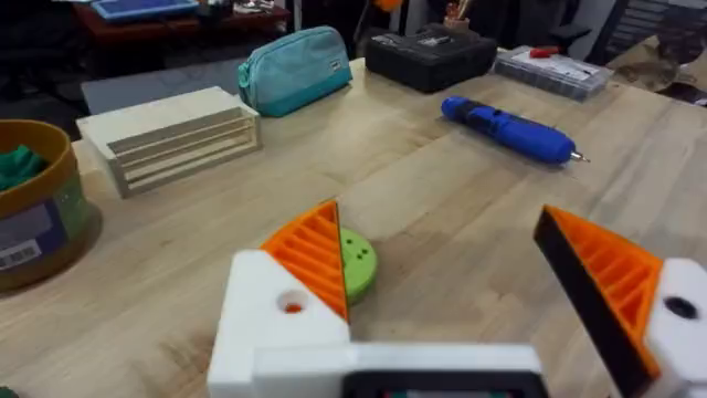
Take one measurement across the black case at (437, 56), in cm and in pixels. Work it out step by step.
Actual size ≈ 26.2 cm
Edge pixels: (369, 70), (497, 45)
Size in the image = √((497 - 369)² + (70 - 45)²) = 130 px
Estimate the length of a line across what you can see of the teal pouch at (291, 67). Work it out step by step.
Actual size ≈ 10.5 cm
Edge pixels: (278, 39), (308, 103)
Size in the image = √((308 - 278)² + (103 - 39)²) = 71 px
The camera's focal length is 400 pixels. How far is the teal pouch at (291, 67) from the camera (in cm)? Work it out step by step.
Distance = focal length · actual size / size in the image = 400 · 10.5 / 71 = 59.2 cm
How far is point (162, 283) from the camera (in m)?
0.358
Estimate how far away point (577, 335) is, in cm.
34.2
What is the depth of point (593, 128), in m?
0.662
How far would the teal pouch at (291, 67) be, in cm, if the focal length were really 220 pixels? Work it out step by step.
Distance = focal length · actual size / size in the image = 220 · 10.5 / 71 = 32.5 cm
